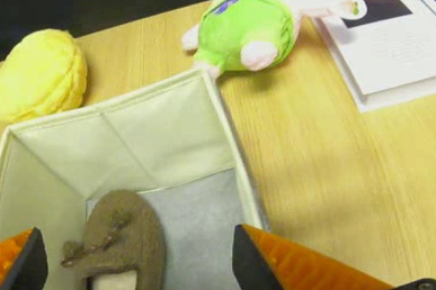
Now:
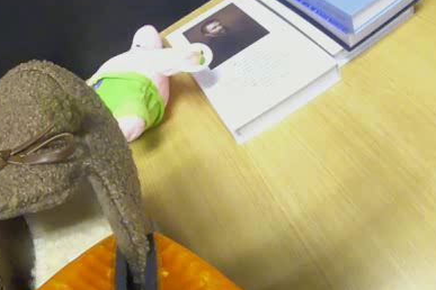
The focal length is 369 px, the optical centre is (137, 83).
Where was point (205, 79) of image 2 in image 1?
[340, 35]
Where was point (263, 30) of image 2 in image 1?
[405, 9]
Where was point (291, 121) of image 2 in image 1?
[415, 104]
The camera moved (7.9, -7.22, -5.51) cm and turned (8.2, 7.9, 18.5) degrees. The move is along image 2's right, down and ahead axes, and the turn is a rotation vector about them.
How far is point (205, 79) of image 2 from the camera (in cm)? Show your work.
In image 1: (340, 35)
Lens distortion: too large to triangulate
Depth by eye ≈ 51.6 cm
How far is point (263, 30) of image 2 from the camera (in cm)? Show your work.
In image 1: (405, 9)
Lens distortion: too large to triangulate
Depth by eye ≈ 52.6 cm
